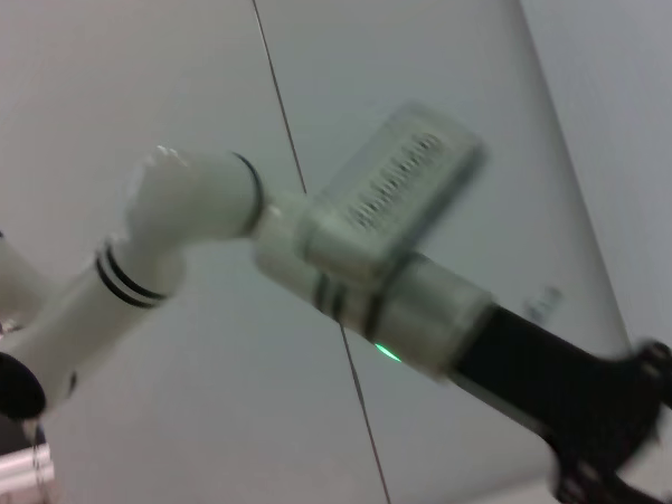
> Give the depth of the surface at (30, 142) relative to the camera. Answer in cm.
88.0cm.
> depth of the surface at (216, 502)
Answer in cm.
88.0cm.
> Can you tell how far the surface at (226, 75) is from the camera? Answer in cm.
92.1cm.
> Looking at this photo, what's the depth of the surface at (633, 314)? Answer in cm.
88.8cm.
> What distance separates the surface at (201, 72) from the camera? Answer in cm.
91.7cm.
